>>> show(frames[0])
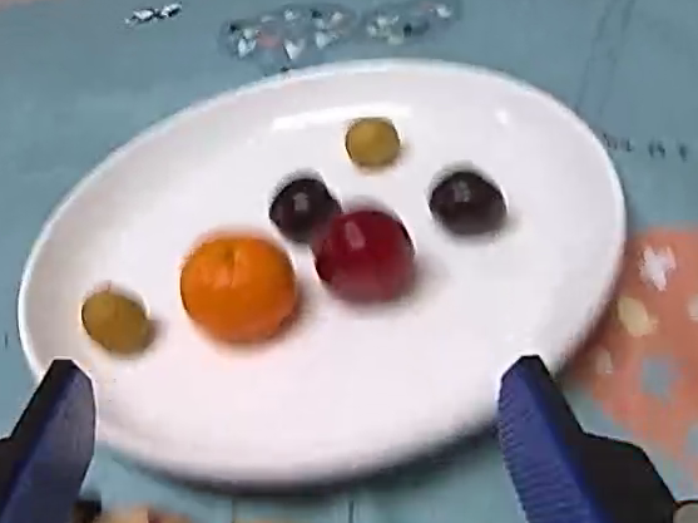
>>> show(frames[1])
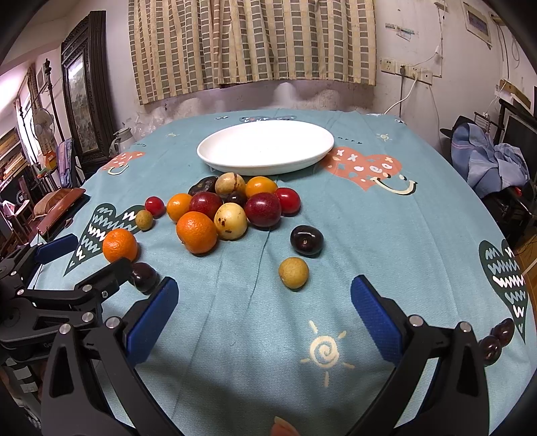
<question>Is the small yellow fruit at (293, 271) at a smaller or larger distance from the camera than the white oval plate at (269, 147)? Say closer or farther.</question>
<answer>Closer.</answer>
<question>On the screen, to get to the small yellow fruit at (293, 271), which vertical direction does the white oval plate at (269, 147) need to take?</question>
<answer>Down.</answer>
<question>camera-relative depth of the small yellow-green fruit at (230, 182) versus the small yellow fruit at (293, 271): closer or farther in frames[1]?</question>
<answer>Farther.</answer>
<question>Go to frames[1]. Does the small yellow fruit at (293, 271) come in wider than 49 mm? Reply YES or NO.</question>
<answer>NO.</answer>
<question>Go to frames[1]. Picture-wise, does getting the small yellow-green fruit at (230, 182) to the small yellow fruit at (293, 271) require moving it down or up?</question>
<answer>Down.</answer>
